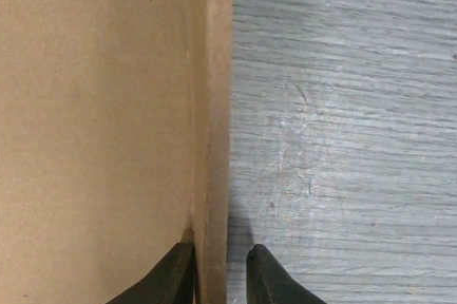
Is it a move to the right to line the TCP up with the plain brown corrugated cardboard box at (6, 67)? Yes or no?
no
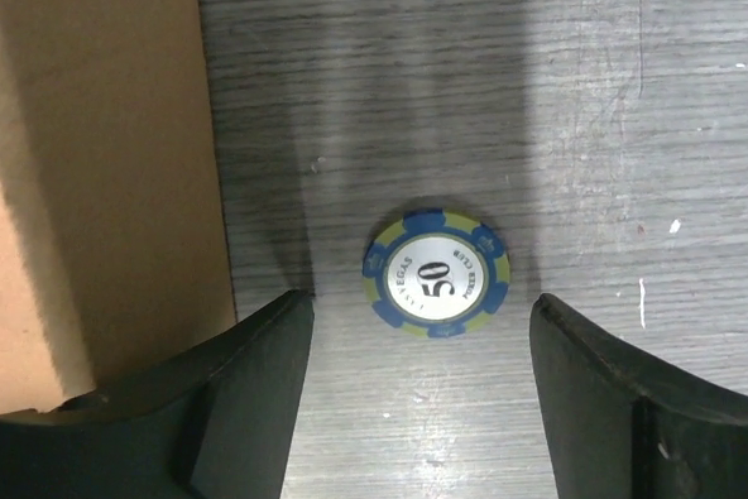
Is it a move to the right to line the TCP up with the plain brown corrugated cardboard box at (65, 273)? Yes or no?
no
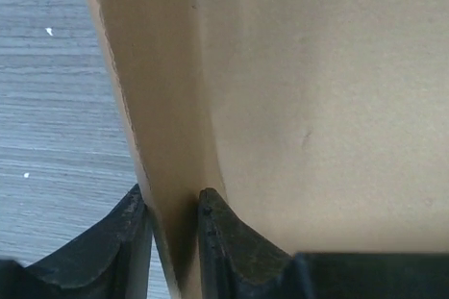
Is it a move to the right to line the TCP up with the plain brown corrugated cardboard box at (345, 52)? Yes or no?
yes
